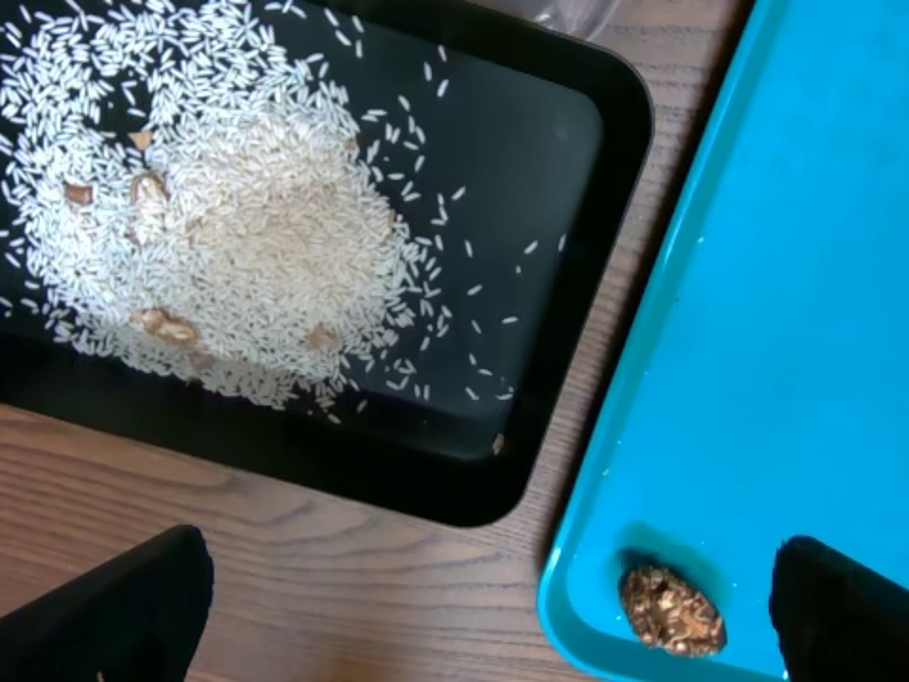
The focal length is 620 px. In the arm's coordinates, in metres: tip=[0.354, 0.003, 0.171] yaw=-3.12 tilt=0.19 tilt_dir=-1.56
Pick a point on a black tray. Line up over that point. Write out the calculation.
Black tray: at (540, 122)
Where the gripper would land: (492, 313)
Gap right in the picture ≈ 0.019 m
Gap up in the picture ≈ 0.077 m
Picture right, in the arm's axes = (cos(yaw), sin(yaw)) = (cos(-3.12), sin(-3.12)) = (-1.000, -0.022)
Picture up, in the arm's axes = (-sin(yaw), cos(yaw)) = (0.022, -1.000)
Move = gap right × picture right + gap up × picture up = 0.019 × (-1.000, -0.022) + 0.077 × (0.022, -1.000) = (-0.017, -0.077) m
Goal = tip + move = (0.354, 0.003) + (-0.017, -0.077) = (0.337, -0.074) m
Distance to move = √((-0.017)² + (-0.077)²) = 0.079 m
Lined up before the move (within 0.02 m)? 0.079 ≥ 0.02, so no
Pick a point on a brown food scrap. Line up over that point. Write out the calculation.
Brown food scrap: at (675, 618)
Where the gripper would land: (492, 313)
Gap right in the picture ≈ 0.083 m
Gap up in the picture ≈ -0.135 m
Picture right, in the arm's axes = (cos(yaw), sin(yaw)) = (cos(-3.12), sin(-3.12)) = (-1.000, -0.022)
Picture up, in the arm's axes = (-sin(yaw), cos(yaw)) = (0.022, -1.000)
Move = gap right × picture right + gap up × picture up = 0.083 × (-1.000, -0.022) + (-0.135) × (0.022, -1.000) = (-0.086, 0.133) m
Goal = tip + move = (0.354, 0.003) + (-0.086, 0.133) = (0.268, 0.136) m
Distance to move = √((-0.086)² + 0.133²) = 0.158 m
Lined up before the move (within 0.02 m)? 0.158 ≥ 0.02, so no
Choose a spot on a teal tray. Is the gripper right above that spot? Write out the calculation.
Teal tray: at (853, 406)
Where the gripper would land: (492, 313)
Gap right in the picture ≈ 0.162 m
Gap up in the picture ≈ -0.042 m
Picture right, in the arm's axes = (cos(yaw), sin(yaw)) = (cos(-3.12), sin(-3.12)) = (-1.000, -0.022)
Picture up, in the arm's axes = (-sin(yaw), cos(yaw)) = (0.022, -1.000)
Move = gap right × picture right + gap up × picture up = 0.162 × (-1.000, -0.022) + (-0.042) × (0.022, -1.000) = (-0.163, 0.038) m
Goal = tip + move = (0.354, 0.003) + (-0.163, 0.038) = (0.191, 0.041) m
Distance to move = √((-0.163)² + 0.038²) = 0.167 m
Lined up (within 0.02 m)? 0.167 ≥ 0.02, so no
